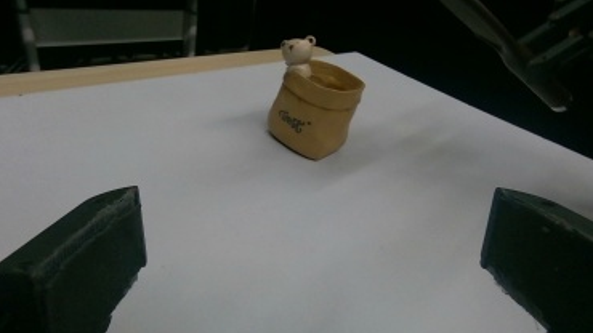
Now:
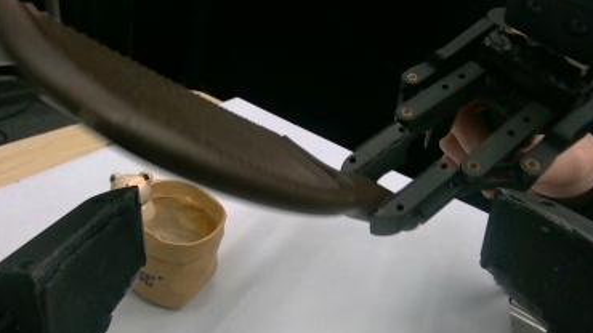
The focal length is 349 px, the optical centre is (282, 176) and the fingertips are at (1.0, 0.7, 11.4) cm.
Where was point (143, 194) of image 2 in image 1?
[304, 55]
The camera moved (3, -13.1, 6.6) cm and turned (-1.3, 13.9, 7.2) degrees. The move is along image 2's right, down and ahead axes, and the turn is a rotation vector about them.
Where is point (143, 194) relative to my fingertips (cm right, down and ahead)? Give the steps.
Same point in image 1: (304, 55)
Lens distortion: small
Corrected for the turn = (304, 55) rotated by (1.3, -13.9, -7.2) degrees = (202, 47)
Disparity in y = 47 - 194 = -147 px
Pixels from centre = 47 - 176 = -129 px
Depth = (focal length * move down - pixels from centre * move ahead) / disparity = (349 * (-13.1) - (-129) * 6.6) / (-147) = (-4571.9 - (-851.4)) / (-147) = -3720.5 / (-147) = 25.3 cm
Right of the camera = (x - centre x) * depth / focal length = (143 - 282) * 25.3 / 349 = -10.1 cm
Down from the camera = (y - centre y) * depth / focal length = (194 - 176) * 25.3 / 349 = 1.3 cm
From the fingertips = (right, down, depth) - fingertips = (-10.1, 1.3, 25.3) - (1.0, 0.7, 11.4) = (-11.1, 0.6, 13.9) cm
Between the fingers? no
